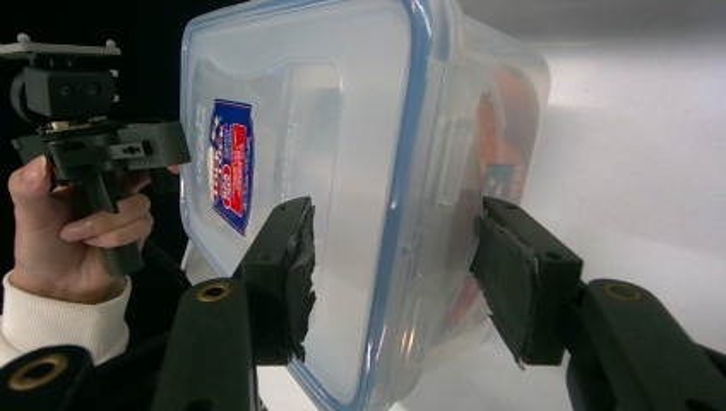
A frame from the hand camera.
(1) Depth to the spot at 55,161, please. Tell me briefly.
Solution: Somewhere near 20.3cm.
(2) Which of the two, the spot at 103,72 or the spot at 684,17, is further from the camera? Tell me briefly.
Solution: Farther: the spot at 103,72
(3) For this image, determine the depth of the spot at 31,160. Tell me briefly.
Solution: 22.3cm.
(4) Estimate depth: the spot at 591,178. Tell me briefly.
Solution: 12.8cm or so.
(5) How far apart are the spot at 55,161 and the spot at 31,160 in real space, point to point? Tell me briefly.
Solution: ~3.7cm
(6) please estimate depth for the spot at 622,166
Tell me briefly.
Solution: 12.1cm from the camera.
(7) What distance separates the spot at 540,93 from the camera? Tell me briefly.
Solution: Roughly 13.9cm from the viewpoint.
